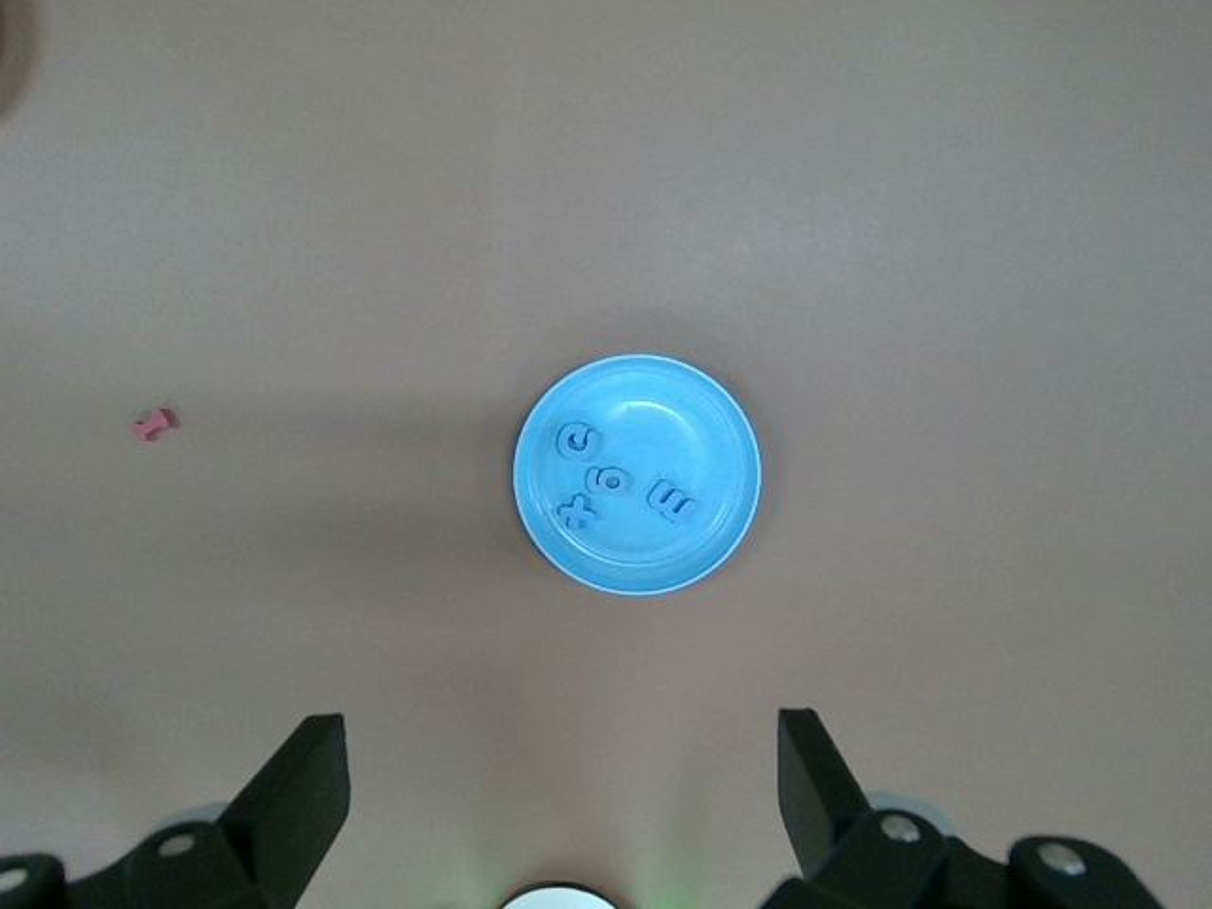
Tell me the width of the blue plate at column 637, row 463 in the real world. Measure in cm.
I'd say 19.8 cm.
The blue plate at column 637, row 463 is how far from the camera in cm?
Looks like 60.8 cm.
